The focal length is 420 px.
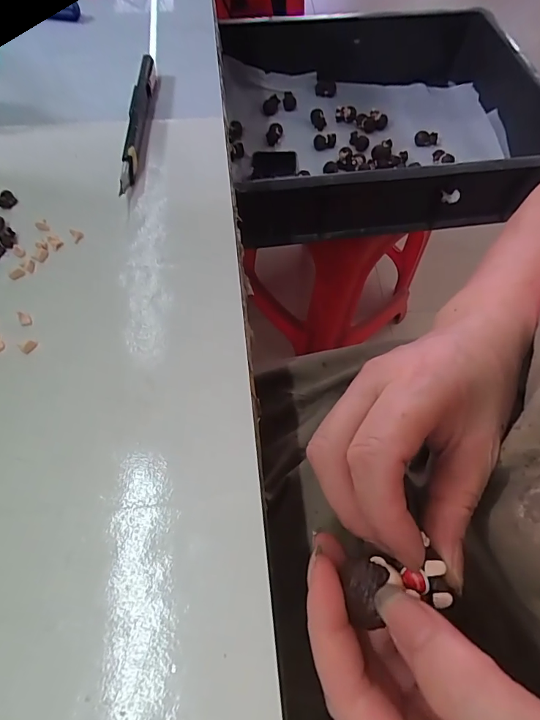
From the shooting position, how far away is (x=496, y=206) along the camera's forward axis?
24.73 inches

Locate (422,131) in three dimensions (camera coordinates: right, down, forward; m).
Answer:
(0.269, -0.403, 0.738)

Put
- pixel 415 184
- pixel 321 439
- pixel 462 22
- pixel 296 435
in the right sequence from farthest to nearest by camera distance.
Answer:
pixel 462 22
pixel 415 184
pixel 296 435
pixel 321 439

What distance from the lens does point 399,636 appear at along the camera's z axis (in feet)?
0.454

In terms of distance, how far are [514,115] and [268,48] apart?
1.463ft

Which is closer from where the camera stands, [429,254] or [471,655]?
[471,655]

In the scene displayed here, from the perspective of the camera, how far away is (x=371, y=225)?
0.643 meters

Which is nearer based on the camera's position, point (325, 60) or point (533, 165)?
point (533, 165)

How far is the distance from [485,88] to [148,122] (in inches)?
29.22

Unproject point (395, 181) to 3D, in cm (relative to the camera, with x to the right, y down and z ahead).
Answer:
(16.7, -23.7, 55.7)

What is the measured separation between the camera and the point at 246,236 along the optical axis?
24.30 inches

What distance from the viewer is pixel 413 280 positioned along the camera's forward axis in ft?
3.520

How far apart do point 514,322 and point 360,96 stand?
788 millimetres

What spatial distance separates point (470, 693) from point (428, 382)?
0.097m

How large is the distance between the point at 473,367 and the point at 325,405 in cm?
16.5

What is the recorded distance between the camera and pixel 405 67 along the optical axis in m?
0.795

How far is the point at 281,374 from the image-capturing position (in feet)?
1.126

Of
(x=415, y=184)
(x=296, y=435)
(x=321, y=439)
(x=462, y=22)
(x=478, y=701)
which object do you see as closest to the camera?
(x=478, y=701)

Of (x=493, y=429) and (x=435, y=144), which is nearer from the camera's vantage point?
(x=493, y=429)

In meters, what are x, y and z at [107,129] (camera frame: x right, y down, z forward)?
(-0.111, -0.157, 0.286)

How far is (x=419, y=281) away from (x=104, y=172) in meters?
0.913

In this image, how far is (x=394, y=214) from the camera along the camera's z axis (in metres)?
0.624

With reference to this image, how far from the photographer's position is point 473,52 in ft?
2.592
